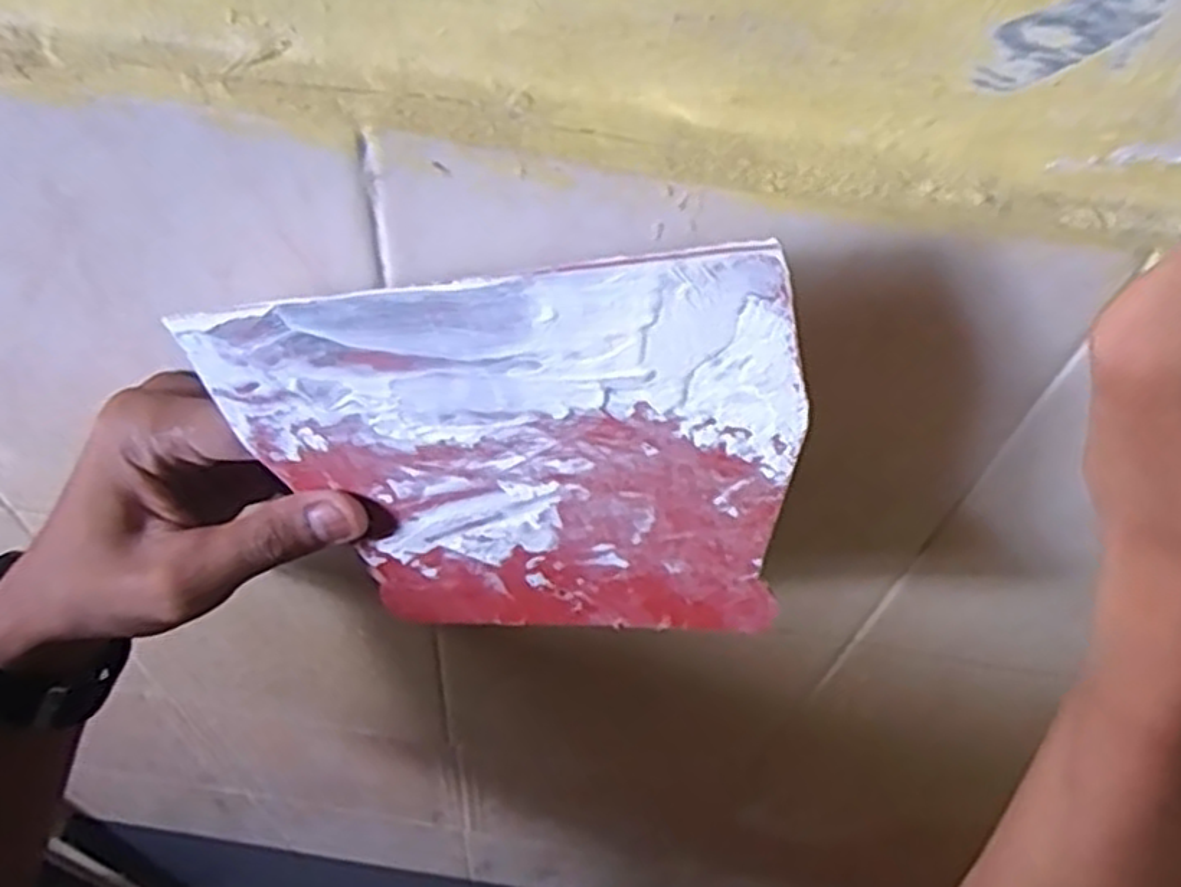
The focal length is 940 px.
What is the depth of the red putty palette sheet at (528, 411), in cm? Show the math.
Edge pixels: (189, 363), (793, 290)
True span: about 18.1 cm
Span in pixels = sqrt((793 - 189)^2 + (363 - 290)^2) = 608 px
Distance from the camera = focal length * true span / span in pixels = 940 * 18.1 / 608 = 28.0 cm
